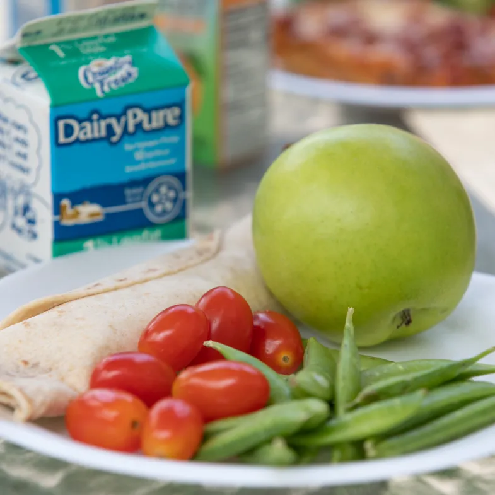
Between the blue label on carton and point 267,355, the greater distance from the camera belongs to the blue label on carton.
Relative to the cherry tomato @ 222,388, the green apple @ 364,232 is further back by 65 mm.
From the lens, point 69,342 is about 460 mm away.
